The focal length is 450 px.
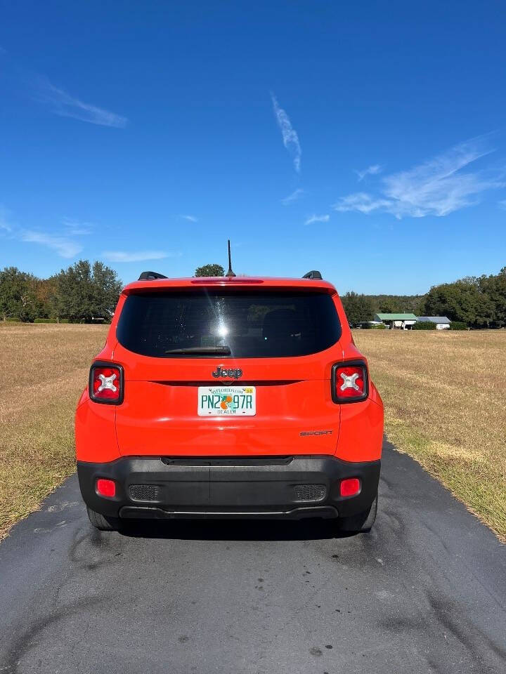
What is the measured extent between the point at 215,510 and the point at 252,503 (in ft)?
0.76

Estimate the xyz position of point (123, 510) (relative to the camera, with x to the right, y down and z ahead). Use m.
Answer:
(-0.80, 1.07, 2.77)

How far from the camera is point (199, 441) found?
8.66ft

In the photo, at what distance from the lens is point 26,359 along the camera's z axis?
17.7 metres

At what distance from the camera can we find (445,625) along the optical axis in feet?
7.66

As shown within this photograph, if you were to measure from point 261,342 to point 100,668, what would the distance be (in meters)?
1.79

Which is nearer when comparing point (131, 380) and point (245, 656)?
point (245, 656)

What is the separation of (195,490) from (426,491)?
8.77 ft

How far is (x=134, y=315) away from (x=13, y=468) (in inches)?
124

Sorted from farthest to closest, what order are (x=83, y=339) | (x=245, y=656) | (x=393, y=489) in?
(x=83, y=339)
(x=393, y=489)
(x=245, y=656)

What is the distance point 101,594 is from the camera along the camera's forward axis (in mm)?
2613

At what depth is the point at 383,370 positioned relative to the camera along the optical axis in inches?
592

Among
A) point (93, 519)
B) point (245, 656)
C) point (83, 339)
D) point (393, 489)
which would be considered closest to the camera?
point (245, 656)

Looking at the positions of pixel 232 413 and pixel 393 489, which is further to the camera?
pixel 393 489

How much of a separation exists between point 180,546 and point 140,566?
34 cm

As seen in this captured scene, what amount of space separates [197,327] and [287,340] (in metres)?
0.56

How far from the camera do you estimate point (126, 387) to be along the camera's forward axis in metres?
2.69

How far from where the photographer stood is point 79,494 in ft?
13.9

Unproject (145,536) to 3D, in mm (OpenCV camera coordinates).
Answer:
(-801, 1485, 3350)

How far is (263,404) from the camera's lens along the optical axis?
2658 millimetres

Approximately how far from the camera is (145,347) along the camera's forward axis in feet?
9.02

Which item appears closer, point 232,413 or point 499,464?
point 232,413

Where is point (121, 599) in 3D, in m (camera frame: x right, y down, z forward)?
(-0.74, 1.49, 2.55)
